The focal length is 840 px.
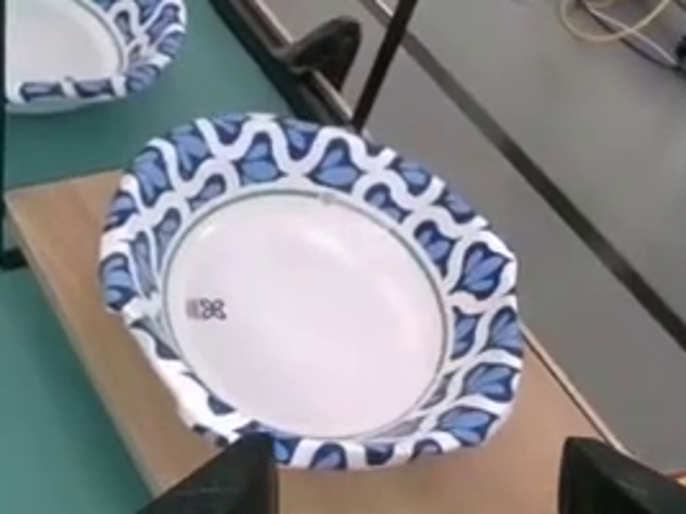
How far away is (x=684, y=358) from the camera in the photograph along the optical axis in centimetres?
188.7

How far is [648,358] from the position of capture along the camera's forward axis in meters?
1.848

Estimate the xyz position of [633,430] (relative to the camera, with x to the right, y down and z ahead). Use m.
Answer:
(0.599, 0.358, 1.687)

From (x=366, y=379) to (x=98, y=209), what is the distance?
0.144m

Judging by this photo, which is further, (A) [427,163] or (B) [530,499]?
(A) [427,163]

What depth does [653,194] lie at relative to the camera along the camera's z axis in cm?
230.0

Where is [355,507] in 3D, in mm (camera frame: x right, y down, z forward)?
(5, 99, 322)

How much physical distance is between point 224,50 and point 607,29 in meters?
2.586

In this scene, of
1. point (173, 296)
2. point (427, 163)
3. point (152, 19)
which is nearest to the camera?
point (173, 296)

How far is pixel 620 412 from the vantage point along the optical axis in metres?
1.710

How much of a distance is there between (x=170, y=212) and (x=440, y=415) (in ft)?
0.464

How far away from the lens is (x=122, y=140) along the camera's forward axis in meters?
0.481

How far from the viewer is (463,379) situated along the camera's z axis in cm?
33.7

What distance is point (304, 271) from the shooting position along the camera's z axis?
0.385 m

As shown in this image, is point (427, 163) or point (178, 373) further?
point (427, 163)

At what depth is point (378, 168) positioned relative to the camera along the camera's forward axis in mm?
395

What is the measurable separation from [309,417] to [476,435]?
0.075 metres

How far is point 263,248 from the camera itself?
1.260 ft

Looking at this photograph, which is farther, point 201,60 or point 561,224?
point 561,224

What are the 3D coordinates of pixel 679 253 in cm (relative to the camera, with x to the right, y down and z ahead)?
(87.3, -0.8, 215.6)

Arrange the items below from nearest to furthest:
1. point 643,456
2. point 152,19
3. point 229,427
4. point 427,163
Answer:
point 229,427 → point 152,19 → point 643,456 → point 427,163

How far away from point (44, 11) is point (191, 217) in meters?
0.237

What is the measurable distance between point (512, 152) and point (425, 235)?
1.885 m
